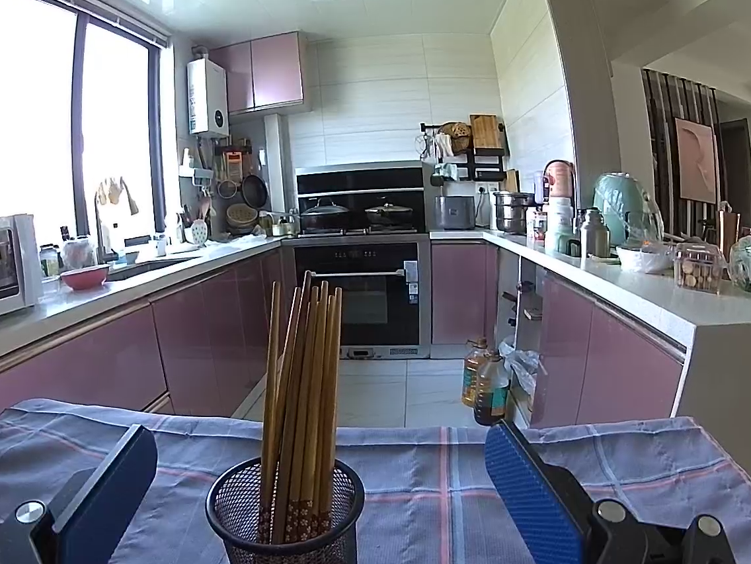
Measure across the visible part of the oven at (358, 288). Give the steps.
Real span ≈ 75.5 cm
Endpoints: (357, 236), (360, 358)
Span in pixels = √((360 − 357)² + (358 − 236)²) = 122 px
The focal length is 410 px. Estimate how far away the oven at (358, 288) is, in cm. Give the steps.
Depth = focal length × real span / span in pixels = 410 × 75.5 / 122 = 253.7 cm
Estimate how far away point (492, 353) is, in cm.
169.5
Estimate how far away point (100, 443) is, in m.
0.420
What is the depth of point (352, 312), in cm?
247.4
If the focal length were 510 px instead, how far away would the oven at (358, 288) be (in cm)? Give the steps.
Depth = focal length × real span / span in pixels = 510 × 75.5 / 122 = 315.6 cm
